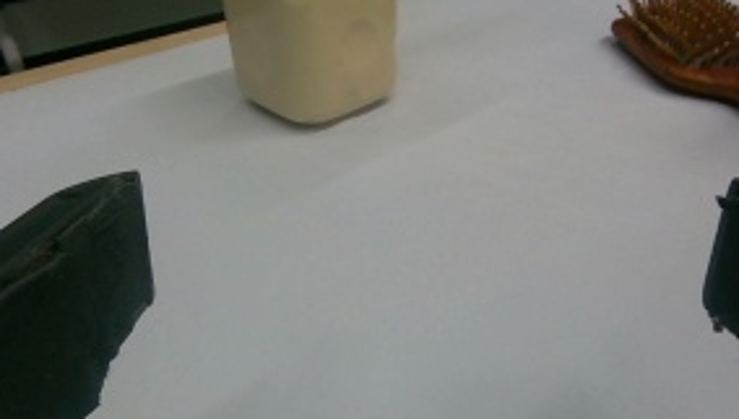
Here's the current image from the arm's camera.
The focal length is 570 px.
Find the depth of pixel (71, 50). Give it in centimeters. A rough figure will do. Spell it out. One hundred sixty-four centimetres.
Estimate the camera's range to pixel (552, 232). Give it in centimeters. A rough figure will do. Spell it out. Twenty-five centimetres.
I want the one farther from the camera, pixel (381, 324) or pixel (191, 183). Pixel (191, 183).
Are the camera and pixel (175, 378) separated by more than 8 centimetres? (Y/N) Y.
From pixel (381, 324), how far is pixel (552, 232) in centimeters? A rough figure will do. Spell it out. Nine centimetres.
